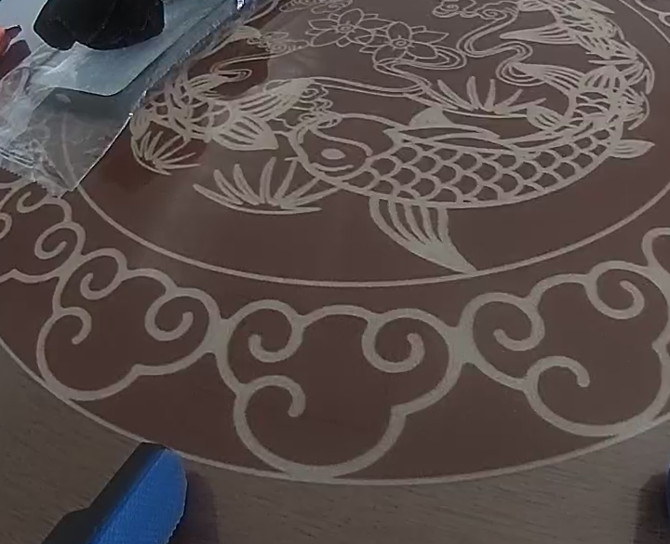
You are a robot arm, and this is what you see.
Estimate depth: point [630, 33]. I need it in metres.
0.21 metres
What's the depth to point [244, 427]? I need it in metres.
0.13 metres
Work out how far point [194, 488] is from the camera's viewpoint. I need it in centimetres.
12 centimetres
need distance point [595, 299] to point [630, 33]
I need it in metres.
0.15 metres
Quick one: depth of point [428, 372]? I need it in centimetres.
13 centimetres
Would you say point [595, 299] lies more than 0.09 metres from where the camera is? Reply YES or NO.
YES
